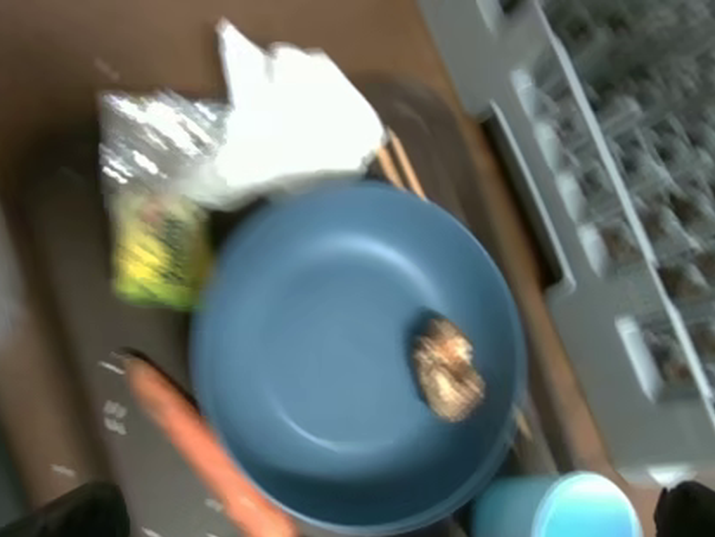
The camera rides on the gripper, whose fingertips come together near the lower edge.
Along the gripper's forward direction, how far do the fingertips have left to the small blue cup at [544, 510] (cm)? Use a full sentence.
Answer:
The forward distance from the fingertips along the tool axis to the small blue cup at [544, 510] is 17.3 cm.
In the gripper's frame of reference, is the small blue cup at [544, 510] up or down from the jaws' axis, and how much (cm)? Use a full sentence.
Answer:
The up/down move of the end effector in its own frame that lines it up with the small blue cup at [544, 510] is 17.6 cm down.
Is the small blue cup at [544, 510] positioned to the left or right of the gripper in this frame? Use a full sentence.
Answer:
From the hand's current position, the small blue cup at [544, 510] is to the right.
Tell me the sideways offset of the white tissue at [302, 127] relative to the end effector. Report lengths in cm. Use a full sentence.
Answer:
The sideways correction needed to align the end effector with the white tissue at [302, 127] is 6.0 cm to the left.
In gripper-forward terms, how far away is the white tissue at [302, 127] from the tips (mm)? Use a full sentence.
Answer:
In the gripper's forward direction, the gap from the tips to the white tissue at [302, 127] measures 297 mm.
